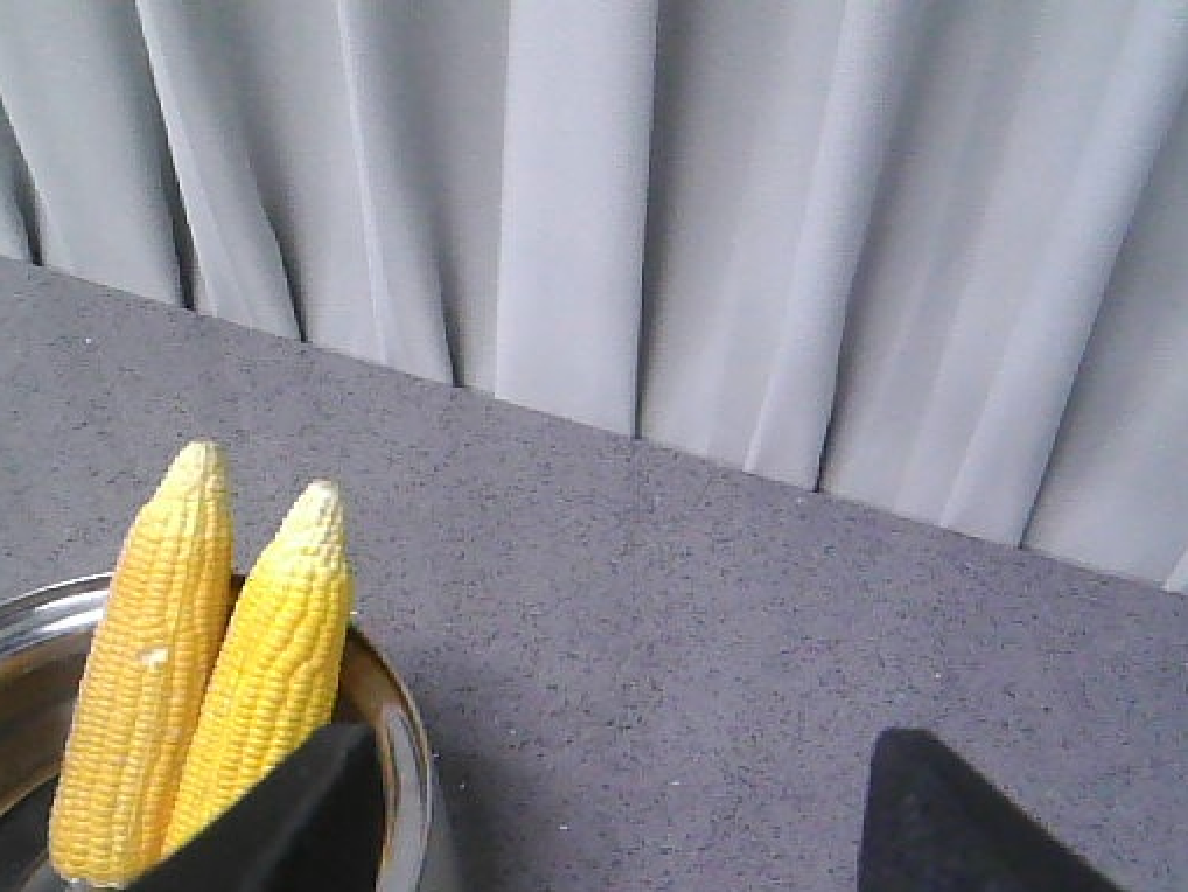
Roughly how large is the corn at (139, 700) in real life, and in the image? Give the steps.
Real span ≈ 17.5 cm
Endpoints: (88, 879), (212, 445)
Apparent span = sqrt((212 - 88)^2 + (879 - 445)^2) = 451 px
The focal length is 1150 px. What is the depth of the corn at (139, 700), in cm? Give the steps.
Depth = focal length * real span / apparent span = 1150 * 17.5 / 451 = 44.6 cm
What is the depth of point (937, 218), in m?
0.59
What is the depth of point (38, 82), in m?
0.72
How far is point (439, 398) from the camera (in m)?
0.78
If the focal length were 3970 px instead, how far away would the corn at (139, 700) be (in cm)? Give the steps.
Depth = focal length * real span / apparent span = 3970 * 17.5 / 451 = 154.0 cm
